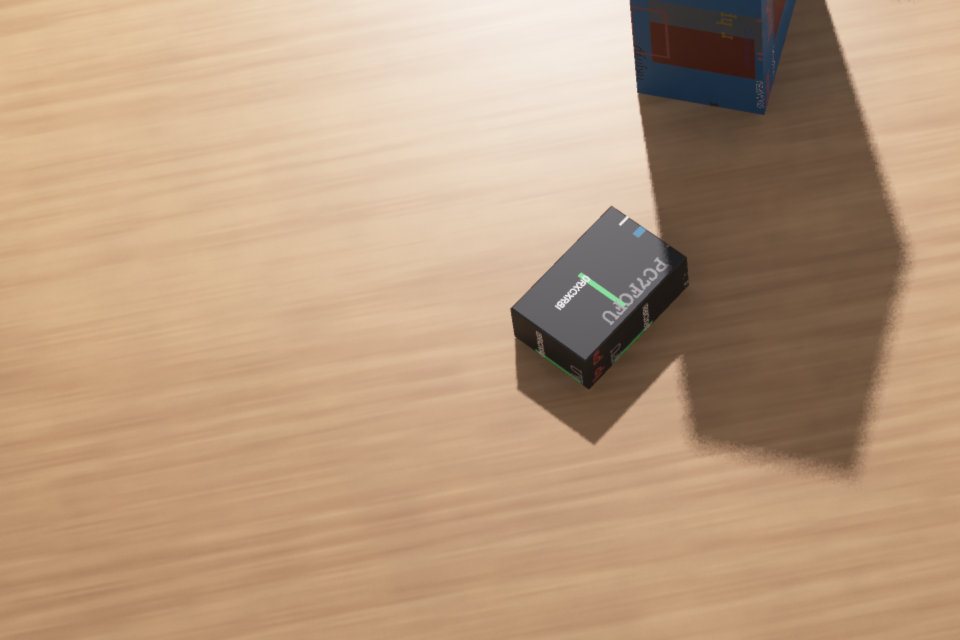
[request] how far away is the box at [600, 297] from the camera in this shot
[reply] Its depth is about 1.54 metres.
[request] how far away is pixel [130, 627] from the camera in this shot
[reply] Its depth is about 1.50 metres.
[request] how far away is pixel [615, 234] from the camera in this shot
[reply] Its depth is about 1.55 metres.
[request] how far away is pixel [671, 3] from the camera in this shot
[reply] Its depth is about 1.55 metres.
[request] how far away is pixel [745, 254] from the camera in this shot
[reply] Its depth is about 1.57 metres.
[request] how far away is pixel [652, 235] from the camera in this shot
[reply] Its depth is about 1.55 metres.
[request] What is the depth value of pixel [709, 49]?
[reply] Depth: 1.58 metres.
